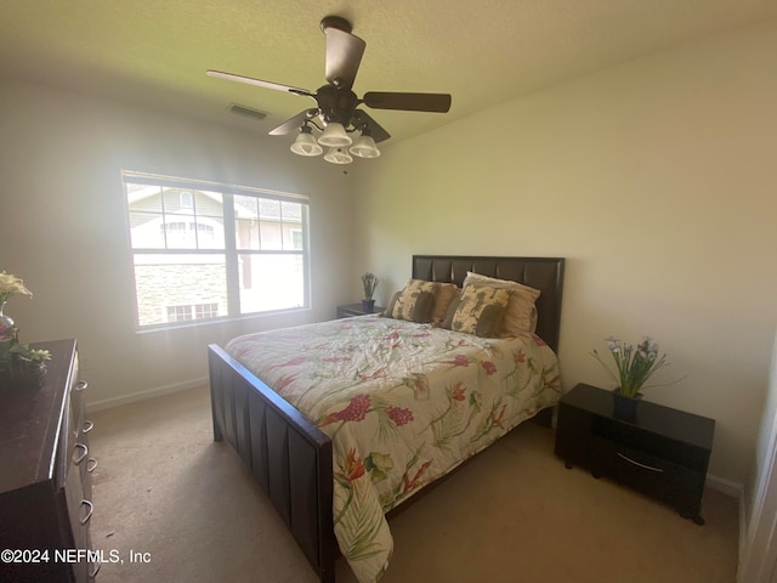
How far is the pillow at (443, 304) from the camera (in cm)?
286.1
